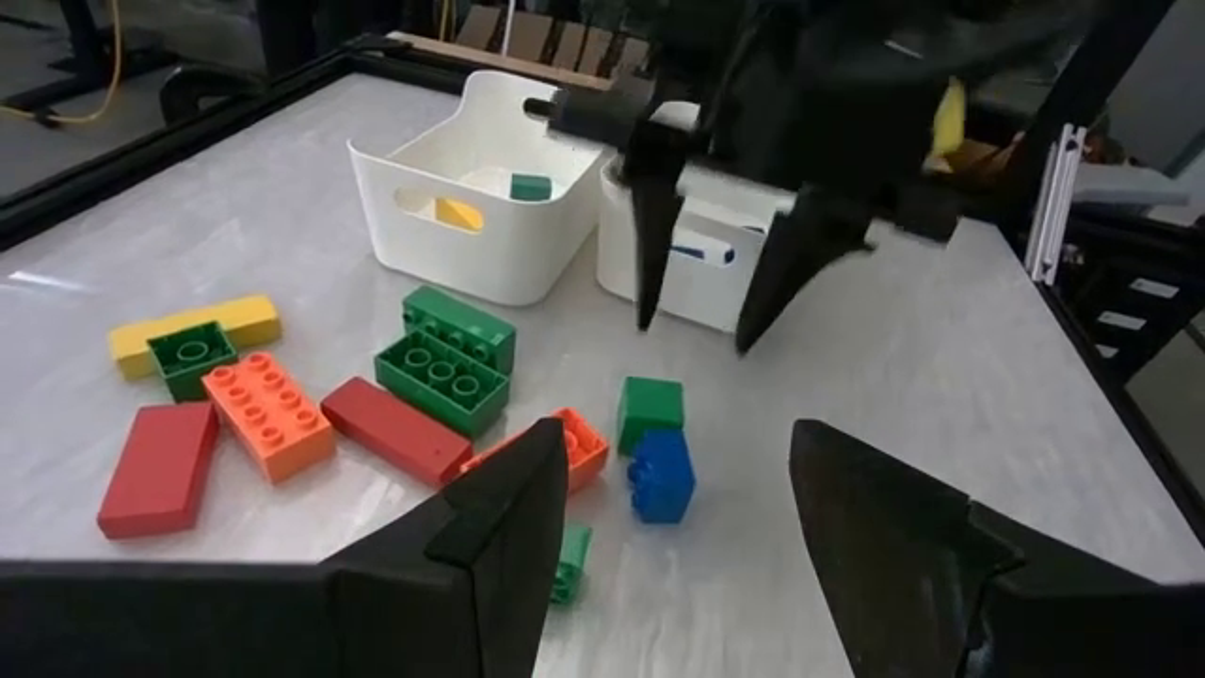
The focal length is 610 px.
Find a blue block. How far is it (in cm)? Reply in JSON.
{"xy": [659, 469], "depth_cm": 27.8}
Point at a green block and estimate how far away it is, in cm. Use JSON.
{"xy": [428, 373], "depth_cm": 31.3}
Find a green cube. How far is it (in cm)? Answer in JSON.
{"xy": [194, 349], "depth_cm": 30.4}
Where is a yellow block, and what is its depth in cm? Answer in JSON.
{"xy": [249, 319], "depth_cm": 33.0}
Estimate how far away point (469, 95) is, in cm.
49.0
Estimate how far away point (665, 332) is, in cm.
40.6
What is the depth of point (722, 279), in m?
0.382
